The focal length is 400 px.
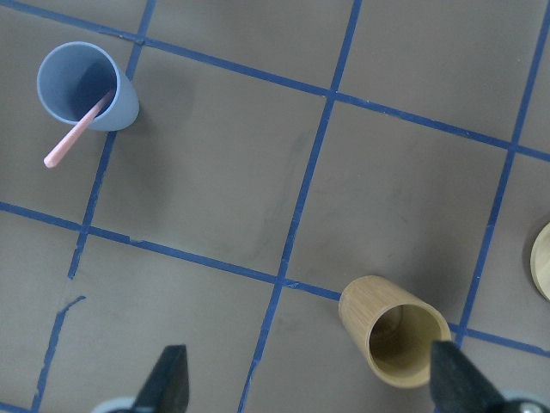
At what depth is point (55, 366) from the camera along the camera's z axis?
1.609 ft

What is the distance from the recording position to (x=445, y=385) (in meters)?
0.13

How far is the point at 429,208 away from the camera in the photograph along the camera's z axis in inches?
19.60

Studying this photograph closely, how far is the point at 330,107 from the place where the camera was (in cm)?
49.0

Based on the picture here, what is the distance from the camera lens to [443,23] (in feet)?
1.61

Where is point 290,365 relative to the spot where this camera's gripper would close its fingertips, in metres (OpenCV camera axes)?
(0.006, 0.139, 0.337)

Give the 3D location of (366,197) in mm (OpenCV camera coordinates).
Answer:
(112, -13, 495)

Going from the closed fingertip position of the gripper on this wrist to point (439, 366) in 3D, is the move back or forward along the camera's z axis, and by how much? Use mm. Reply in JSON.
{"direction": "back", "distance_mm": 23}

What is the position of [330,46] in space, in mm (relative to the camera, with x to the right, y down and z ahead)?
(66, -197, 488)

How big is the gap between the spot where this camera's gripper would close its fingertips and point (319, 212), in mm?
340

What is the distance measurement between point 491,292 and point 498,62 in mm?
288

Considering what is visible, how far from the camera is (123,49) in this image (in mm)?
483

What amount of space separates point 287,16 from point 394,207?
10.56 inches

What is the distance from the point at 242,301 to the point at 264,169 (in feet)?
0.54

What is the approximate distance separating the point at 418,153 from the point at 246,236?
23.7 cm

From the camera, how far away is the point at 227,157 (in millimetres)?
489

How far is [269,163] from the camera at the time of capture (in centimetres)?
49.1

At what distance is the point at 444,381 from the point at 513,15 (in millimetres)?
522

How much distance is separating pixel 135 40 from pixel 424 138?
0.37m

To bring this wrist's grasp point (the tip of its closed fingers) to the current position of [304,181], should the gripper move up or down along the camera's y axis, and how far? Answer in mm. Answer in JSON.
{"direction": "up", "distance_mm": 91}

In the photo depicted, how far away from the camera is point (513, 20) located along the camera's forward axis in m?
0.49

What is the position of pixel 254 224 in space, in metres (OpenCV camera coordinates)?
(-0.026, 0.020, 0.493)
